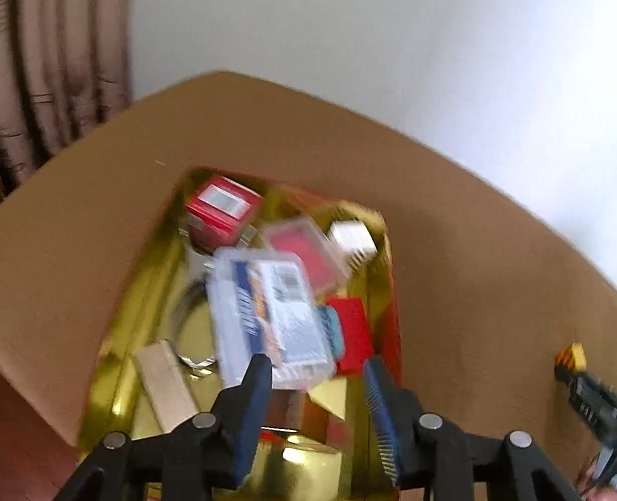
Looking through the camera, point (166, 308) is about 21.0 cm away.
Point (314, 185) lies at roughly 38.4 cm from the camera.
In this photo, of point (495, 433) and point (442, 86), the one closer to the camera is point (495, 433).
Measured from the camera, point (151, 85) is 67.7 cm away.
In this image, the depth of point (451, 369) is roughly 26.6 cm.
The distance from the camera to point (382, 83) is 48.7 cm.
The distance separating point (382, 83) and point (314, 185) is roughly 27.5 cm.
